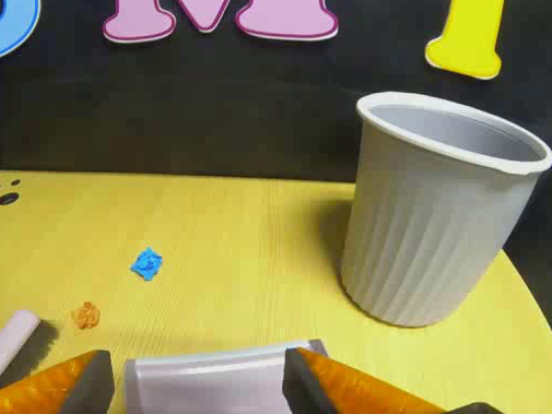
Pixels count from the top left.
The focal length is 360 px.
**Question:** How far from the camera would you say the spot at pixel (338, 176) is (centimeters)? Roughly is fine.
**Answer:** Approximately 69 centimetres.

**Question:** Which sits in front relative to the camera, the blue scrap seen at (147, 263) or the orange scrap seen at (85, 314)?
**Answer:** The orange scrap.

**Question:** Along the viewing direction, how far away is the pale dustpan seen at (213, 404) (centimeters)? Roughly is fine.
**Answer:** Approximately 29 centimetres.

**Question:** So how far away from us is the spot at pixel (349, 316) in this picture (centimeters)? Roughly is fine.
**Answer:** Approximately 41 centimetres.

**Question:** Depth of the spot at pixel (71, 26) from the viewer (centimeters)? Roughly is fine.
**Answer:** Approximately 42 centimetres.

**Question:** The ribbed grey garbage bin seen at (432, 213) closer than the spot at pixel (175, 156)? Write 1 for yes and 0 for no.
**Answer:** 1

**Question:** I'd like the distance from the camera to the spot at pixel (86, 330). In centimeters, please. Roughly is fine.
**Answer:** Approximately 34 centimetres.

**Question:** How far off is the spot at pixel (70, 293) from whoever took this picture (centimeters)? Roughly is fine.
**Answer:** Approximately 39 centimetres.

